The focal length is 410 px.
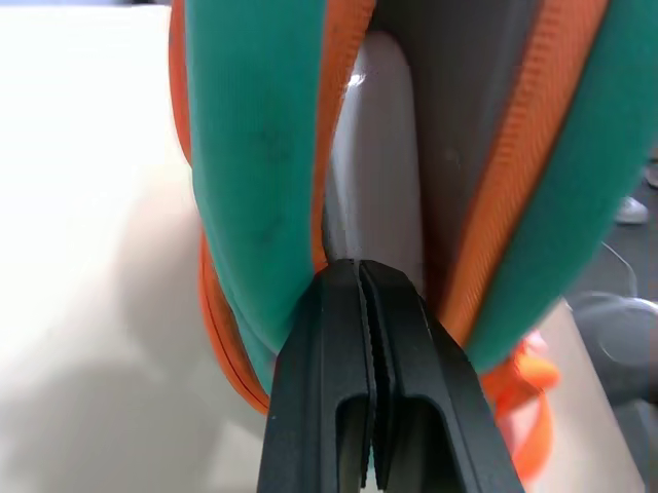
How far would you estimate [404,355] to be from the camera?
0.062m

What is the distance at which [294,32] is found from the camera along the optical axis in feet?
0.190

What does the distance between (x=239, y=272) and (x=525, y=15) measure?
0.209 feet

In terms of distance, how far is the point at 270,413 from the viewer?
61 millimetres

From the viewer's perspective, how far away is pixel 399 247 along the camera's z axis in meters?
0.096

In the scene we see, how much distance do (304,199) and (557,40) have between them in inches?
1.80

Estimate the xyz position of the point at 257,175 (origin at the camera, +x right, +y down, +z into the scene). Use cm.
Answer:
(-1.2, -1.2, 6.7)

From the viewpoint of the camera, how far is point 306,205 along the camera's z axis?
0.073m

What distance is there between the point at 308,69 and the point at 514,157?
35mm

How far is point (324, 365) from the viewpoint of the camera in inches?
2.37

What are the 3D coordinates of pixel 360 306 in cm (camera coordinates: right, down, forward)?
(0.5, 1.0, 7.0)

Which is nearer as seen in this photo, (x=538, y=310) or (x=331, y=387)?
(x=331, y=387)

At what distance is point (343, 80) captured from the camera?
0.068 meters

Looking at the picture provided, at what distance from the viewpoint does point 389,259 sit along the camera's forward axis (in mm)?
95

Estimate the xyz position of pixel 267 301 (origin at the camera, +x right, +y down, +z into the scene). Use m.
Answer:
(-0.012, 0.011, 0.082)

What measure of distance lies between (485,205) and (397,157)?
0.101ft

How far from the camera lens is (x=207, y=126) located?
2.52 inches

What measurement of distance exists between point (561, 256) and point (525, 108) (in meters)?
0.028

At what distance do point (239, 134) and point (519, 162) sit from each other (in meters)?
0.044
